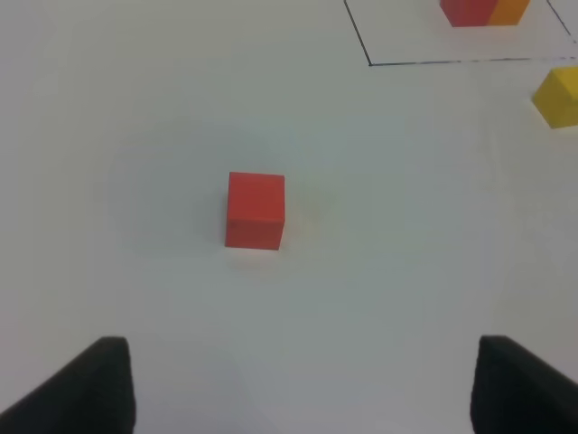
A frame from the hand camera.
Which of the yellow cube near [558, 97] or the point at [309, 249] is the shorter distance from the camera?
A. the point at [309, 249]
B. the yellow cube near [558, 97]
A. the point at [309, 249]
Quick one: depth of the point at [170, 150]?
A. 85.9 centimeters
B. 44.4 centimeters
B. 44.4 centimeters
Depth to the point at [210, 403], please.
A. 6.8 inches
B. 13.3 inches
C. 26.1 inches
B. 13.3 inches
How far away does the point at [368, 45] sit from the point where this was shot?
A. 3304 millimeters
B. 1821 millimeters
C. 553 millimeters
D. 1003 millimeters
C. 553 millimeters
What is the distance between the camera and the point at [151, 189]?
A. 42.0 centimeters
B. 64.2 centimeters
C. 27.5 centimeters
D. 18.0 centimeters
A. 42.0 centimeters
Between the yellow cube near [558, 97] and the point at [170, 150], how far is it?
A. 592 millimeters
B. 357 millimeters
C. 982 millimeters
B. 357 millimeters
